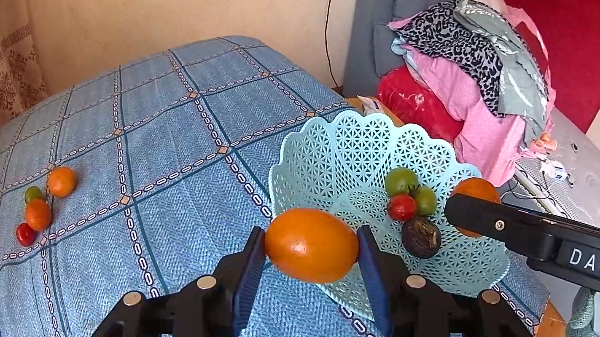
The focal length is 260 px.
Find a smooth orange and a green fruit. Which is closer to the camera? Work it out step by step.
Smooth orange: pixel (310, 244), depth ≈ 10.4 cm
Green fruit: pixel (401, 180), depth ≈ 24.3 cm
Comparison: 10.4 < 24.3
Answer: smooth orange
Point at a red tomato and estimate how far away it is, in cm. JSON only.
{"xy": [401, 208], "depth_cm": 22.4}
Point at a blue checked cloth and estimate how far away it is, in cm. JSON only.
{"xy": [171, 142], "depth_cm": 28.6}
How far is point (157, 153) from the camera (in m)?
0.273
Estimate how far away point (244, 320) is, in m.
0.074
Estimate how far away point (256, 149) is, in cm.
28.5
